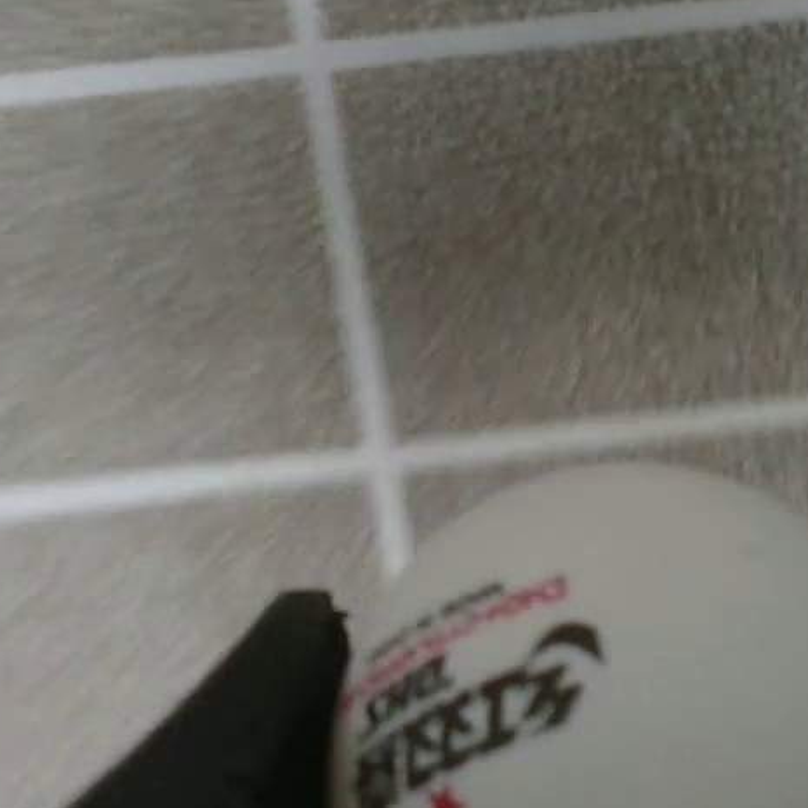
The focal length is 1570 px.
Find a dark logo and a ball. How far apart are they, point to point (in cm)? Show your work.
Dark logo: pixel (464, 723), depth ~ 9.0 cm
Ball: pixel (633, 723), depth ~ 8.9 cm
Difference across the image ~ 1.0 cm
Depth difference = 9.0 - 8.9 = 0.1 cm
Total distance = sqrt(difference across the image**2 + depth difference**2) = sqrt(1.0**2 + 0.1**2) = 1.0 cm
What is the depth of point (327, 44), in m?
0.149
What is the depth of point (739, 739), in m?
0.090
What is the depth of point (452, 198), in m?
0.152
